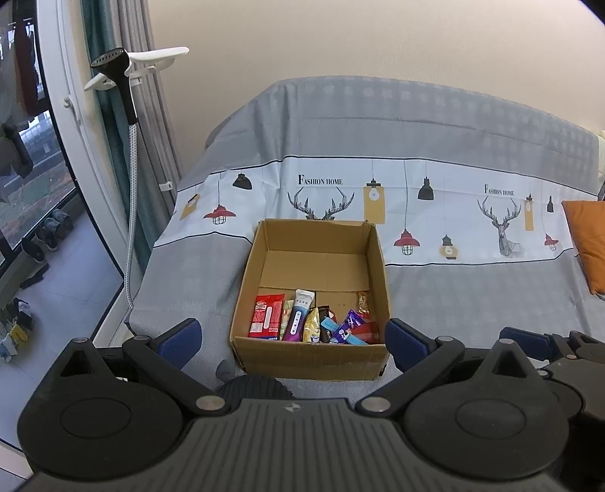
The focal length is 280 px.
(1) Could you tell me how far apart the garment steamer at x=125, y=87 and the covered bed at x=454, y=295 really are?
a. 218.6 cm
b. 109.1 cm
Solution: b
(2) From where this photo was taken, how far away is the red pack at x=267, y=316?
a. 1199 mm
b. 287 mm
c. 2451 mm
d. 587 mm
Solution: d
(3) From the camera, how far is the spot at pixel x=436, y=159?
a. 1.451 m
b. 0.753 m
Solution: b
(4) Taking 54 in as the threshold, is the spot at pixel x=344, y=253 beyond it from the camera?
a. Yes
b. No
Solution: b
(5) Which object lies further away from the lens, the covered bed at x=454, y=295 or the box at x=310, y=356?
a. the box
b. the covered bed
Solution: b
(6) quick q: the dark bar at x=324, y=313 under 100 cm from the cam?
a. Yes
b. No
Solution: a
